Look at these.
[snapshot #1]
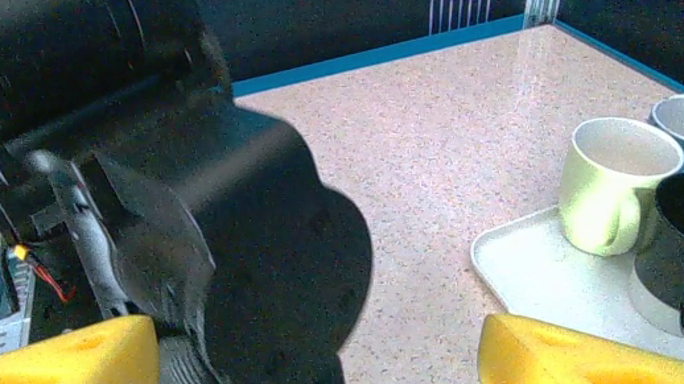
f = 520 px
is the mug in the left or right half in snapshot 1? right
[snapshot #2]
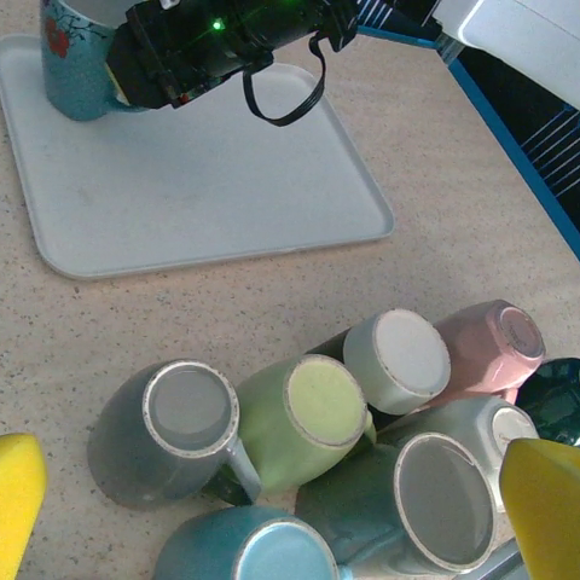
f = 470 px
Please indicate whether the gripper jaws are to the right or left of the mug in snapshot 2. right
